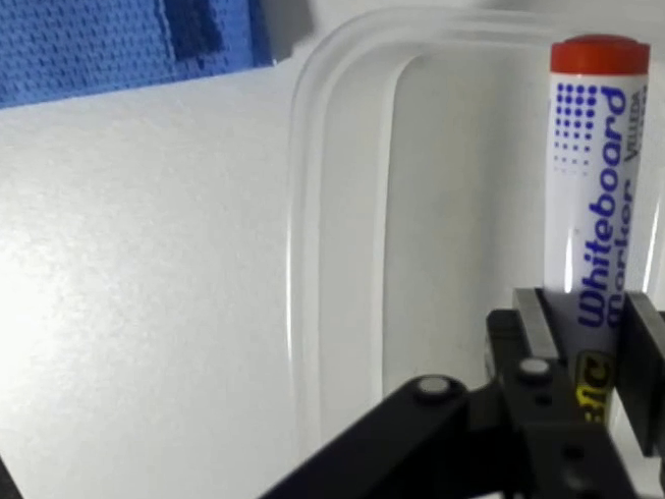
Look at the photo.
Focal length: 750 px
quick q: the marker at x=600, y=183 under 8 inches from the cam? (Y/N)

Y

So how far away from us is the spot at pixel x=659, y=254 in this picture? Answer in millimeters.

Around 223 millimeters.

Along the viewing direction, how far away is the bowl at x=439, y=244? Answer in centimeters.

About 24.0 centimeters from the camera.

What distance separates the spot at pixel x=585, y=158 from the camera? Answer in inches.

5.5 inches or so.

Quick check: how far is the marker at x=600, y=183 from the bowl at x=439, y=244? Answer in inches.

Approximately 4.0 inches.

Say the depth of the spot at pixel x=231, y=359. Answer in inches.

Looks like 10.8 inches.

